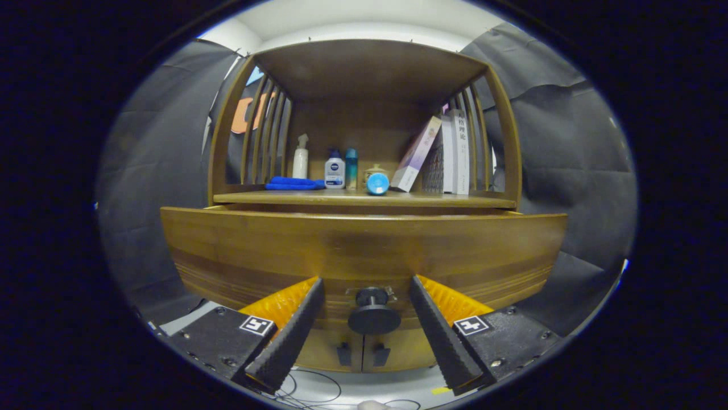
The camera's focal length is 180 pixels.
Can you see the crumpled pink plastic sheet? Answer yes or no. no
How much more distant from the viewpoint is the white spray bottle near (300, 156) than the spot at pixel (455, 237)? roughly 39 cm
